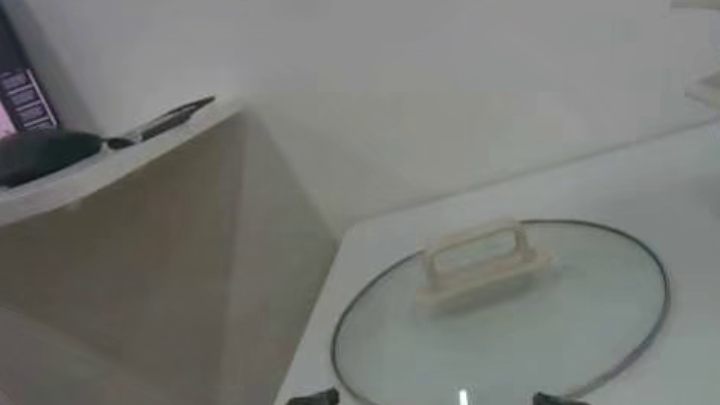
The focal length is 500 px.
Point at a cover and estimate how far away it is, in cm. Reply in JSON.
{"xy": [538, 321], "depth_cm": 38.7}
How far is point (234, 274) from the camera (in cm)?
77.1
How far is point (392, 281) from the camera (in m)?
0.512
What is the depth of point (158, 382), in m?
0.882
